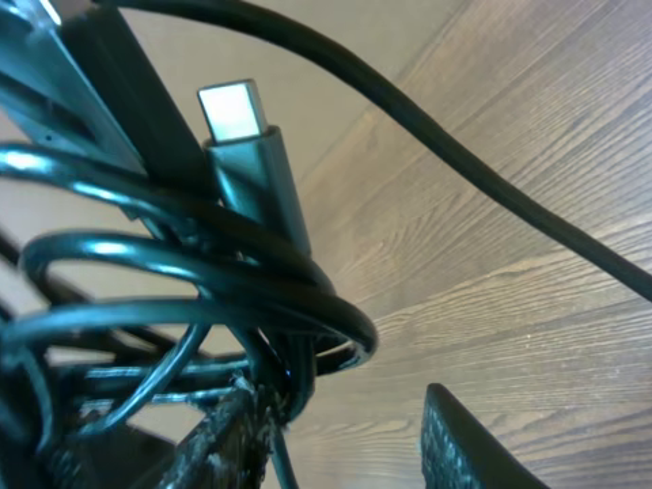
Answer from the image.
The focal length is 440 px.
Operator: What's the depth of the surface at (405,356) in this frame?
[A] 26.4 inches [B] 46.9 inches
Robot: A
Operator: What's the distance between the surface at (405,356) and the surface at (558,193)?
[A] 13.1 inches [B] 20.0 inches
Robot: A
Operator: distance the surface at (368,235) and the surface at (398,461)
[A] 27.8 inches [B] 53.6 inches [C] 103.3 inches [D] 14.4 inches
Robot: D
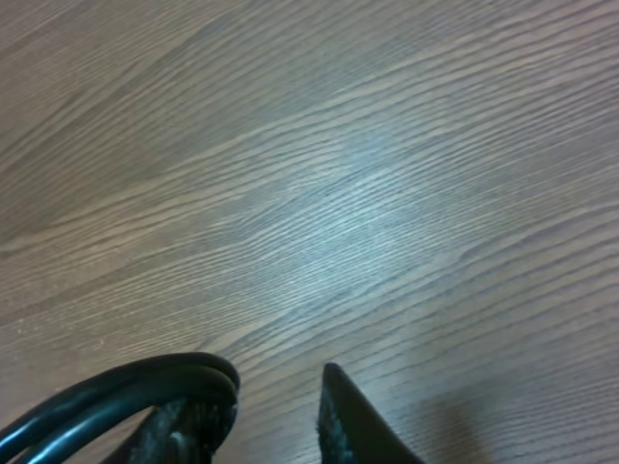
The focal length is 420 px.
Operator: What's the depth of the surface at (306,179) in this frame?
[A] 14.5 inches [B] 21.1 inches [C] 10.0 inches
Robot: A
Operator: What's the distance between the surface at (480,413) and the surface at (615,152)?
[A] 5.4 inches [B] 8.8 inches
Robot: B
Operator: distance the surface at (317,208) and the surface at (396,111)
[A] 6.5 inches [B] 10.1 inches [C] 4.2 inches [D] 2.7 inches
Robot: C
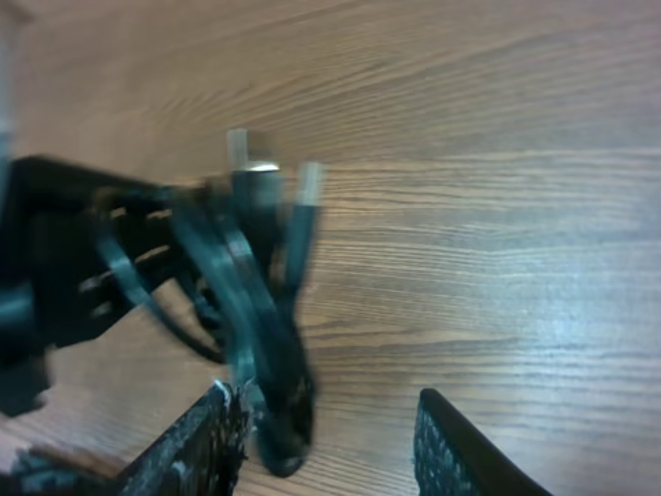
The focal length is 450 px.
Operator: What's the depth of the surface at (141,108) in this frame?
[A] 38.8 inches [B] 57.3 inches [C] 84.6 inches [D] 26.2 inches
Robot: D
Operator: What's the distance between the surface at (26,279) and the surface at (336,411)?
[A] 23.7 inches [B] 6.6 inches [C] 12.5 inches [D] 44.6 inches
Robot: C
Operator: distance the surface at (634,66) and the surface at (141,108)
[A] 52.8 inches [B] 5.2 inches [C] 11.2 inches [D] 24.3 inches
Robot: D
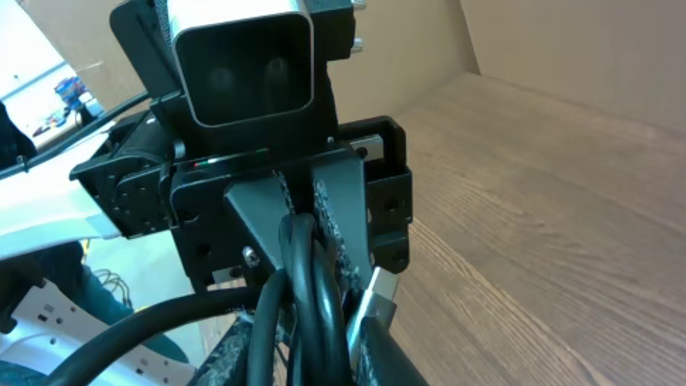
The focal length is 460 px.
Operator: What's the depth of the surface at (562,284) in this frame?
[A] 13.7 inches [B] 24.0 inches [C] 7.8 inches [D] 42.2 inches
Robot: B
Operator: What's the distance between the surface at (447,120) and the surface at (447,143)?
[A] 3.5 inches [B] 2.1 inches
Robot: A
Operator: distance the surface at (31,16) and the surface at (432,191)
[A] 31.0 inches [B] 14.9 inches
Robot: A
